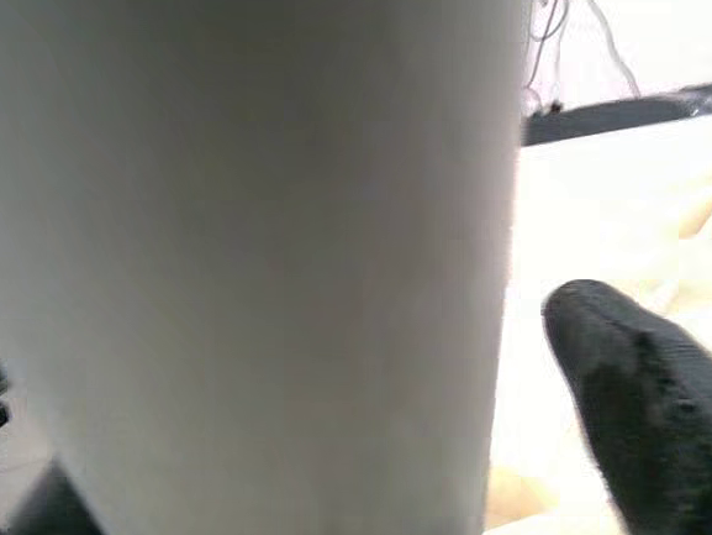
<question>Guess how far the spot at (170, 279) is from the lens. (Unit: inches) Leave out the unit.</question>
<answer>1.5</answer>
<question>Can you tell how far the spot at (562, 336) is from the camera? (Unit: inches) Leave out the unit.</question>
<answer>3.4</answer>
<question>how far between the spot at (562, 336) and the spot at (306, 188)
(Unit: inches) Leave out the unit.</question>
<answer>2.6</answer>
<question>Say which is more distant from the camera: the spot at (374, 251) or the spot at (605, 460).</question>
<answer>spot at (605, 460)</answer>
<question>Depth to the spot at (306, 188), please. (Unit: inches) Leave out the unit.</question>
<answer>1.4</answer>
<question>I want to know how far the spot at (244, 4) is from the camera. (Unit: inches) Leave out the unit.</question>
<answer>1.3</answer>
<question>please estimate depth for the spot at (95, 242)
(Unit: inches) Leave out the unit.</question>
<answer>1.4</answer>
